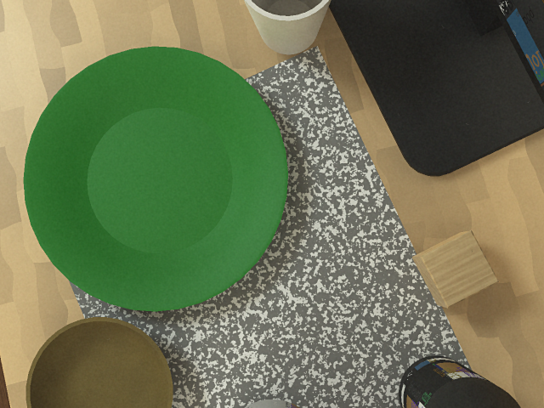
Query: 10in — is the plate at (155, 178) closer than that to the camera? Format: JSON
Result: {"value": false}
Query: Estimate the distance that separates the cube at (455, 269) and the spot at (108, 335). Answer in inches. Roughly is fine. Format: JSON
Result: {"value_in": 10}
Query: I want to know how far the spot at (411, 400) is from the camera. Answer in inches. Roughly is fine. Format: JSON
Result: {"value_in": 19}
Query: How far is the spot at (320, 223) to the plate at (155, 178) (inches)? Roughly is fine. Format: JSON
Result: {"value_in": 5}
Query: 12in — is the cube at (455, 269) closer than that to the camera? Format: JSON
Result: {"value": false}
